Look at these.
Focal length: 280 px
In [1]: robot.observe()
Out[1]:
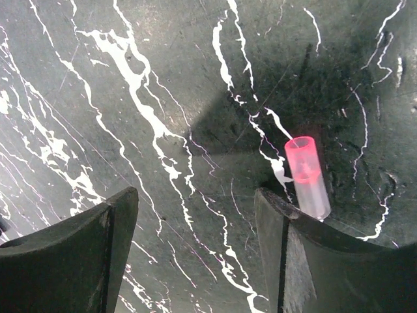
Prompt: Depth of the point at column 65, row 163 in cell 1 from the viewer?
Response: 21.4cm.

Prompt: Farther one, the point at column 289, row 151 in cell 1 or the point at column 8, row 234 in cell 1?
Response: The point at column 8, row 234 in cell 1.

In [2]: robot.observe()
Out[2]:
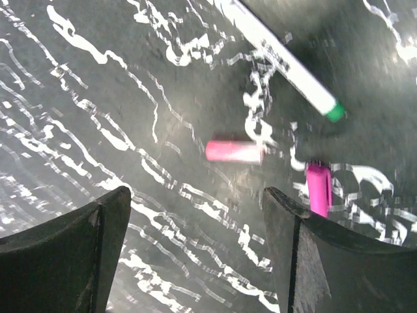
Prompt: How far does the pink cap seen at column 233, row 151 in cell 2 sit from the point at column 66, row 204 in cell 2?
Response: 23.4cm.

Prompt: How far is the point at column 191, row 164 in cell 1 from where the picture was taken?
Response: 16.1cm.

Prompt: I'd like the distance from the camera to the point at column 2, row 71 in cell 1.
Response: 18.7cm.

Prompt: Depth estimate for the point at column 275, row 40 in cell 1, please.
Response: 10.8cm.

